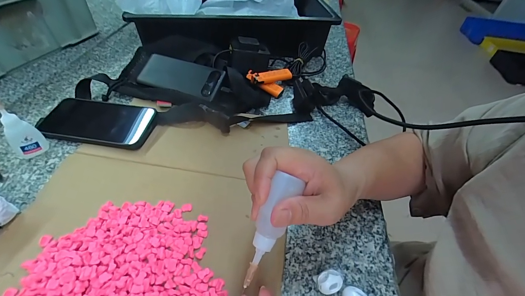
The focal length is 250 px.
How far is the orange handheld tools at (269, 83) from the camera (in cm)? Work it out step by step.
Edges: (245, 76), (292, 76)
Real size parallel to the image plane ≈ 9.2 cm
Size in pixels = 292 - 245 = 47 px
Distance = focal length · real size / size in pixels = 250 · 9.2 / 47 = 48.9 cm
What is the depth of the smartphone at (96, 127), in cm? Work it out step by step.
Edges: (39, 119), (150, 133)
Real size parallel to the image plane ≈ 17.2 cm
Size in pixels = √((150 - 39)² + (133 - 119)²) = 112 px
Distance = focal length · real size / size in pixels = 250 · 17.2 / 112 = 38.4 cm
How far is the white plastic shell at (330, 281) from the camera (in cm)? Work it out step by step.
Edges: (317, 287), (342, 276)
Real size parallel to the image plane ≈ 2.8 cm
Size in pixels = √((342 - 317)² + (287 - 276)²) = 27 px
Distance = focal length · real size / size in pixels = 250 · 2.8 / 27 = 25.9 cm
